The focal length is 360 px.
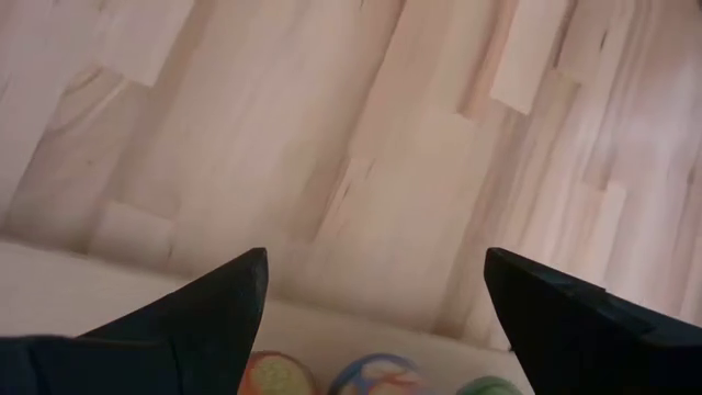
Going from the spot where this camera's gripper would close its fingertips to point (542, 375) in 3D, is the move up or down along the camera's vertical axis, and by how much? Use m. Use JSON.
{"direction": "down", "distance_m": 0.022}

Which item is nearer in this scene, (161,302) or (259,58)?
(161,302)

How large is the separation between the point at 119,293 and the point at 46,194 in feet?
0.297

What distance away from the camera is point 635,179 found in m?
0.332

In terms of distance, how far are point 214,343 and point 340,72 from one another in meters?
0.238

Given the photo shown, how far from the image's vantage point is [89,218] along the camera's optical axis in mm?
230

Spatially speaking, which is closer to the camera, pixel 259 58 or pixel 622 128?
pixel 259 58

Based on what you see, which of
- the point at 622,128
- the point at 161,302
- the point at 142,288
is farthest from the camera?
the point at 622,128

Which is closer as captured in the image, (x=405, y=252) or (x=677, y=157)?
(x=405, y=252)

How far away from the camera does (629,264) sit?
32.6cm

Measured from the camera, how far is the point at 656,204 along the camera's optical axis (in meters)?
0.336

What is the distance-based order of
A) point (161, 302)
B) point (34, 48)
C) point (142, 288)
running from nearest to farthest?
point (161, 302) < point (142, 288) < point (34, 48)

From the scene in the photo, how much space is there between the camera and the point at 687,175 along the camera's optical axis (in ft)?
1.134

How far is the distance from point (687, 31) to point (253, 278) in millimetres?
488

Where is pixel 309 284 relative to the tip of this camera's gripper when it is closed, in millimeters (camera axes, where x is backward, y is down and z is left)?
(-152, 44, 39)

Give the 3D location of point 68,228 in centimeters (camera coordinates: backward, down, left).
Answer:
(-22.7, 1.9, 18.1)

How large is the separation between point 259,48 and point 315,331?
0.662 feet

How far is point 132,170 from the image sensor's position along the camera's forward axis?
0.237m

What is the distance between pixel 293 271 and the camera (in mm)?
259

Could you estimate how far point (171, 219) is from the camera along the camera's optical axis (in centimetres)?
24.1

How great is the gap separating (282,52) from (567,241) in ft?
0.947

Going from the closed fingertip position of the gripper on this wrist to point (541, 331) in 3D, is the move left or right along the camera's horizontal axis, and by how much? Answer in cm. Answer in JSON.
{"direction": "right", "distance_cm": 3.4}

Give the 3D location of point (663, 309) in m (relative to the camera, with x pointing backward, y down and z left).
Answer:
(-0.332, 0.104, -0.298)

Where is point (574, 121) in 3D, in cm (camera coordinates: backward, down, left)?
(-31.9, -7.1, -20.5)

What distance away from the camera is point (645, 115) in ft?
1.108

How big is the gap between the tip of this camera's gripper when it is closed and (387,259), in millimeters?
169

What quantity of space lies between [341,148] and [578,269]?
0.779 ft
